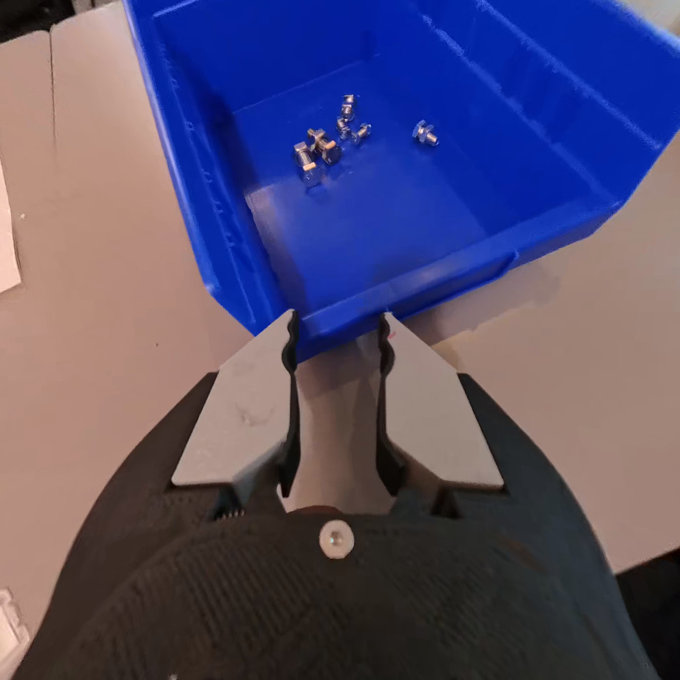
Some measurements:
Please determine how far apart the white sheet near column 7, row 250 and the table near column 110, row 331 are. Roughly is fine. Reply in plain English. The segment joining the white sheet near column 7, row 250 and the table near column 110, row 331 has a length of 6 inches.
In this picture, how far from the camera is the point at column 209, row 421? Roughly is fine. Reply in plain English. The range from the camera to the point at column 209, row 421 is 3 inches.
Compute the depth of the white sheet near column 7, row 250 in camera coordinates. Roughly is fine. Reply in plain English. From the lens, the white sheet near column 7, row 250 is about 10 inches away.
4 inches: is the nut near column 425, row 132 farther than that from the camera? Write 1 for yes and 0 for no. 1
